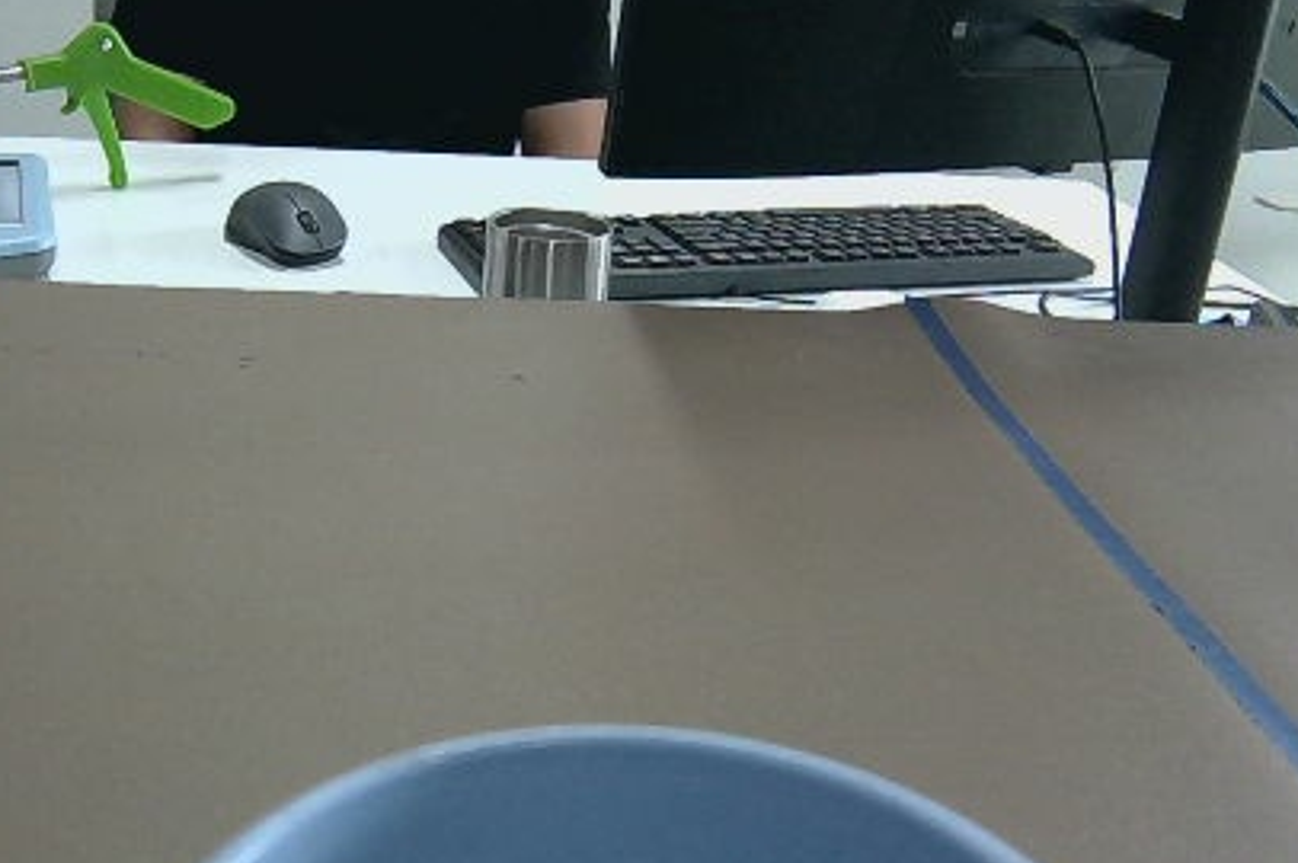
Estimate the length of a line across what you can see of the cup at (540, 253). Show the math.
True span ≈ 5.6 cm
Opposite edges: (483, 250), (607, 257)
Apparent span = √((607 - 483)² + (257 - 250)²) = 124 px
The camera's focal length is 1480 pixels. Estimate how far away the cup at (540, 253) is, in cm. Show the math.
Depth = focal length · true span / apparent span = 1480 · 5.6 / 124 = 66.8 cm
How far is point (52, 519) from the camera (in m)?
0.43
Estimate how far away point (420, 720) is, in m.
0.35
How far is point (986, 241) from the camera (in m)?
1.05
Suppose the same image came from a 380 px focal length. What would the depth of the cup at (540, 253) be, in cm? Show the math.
Depth = focal length · true span / apparent span = 380 · 5.6 / 124 = 17.2 cm
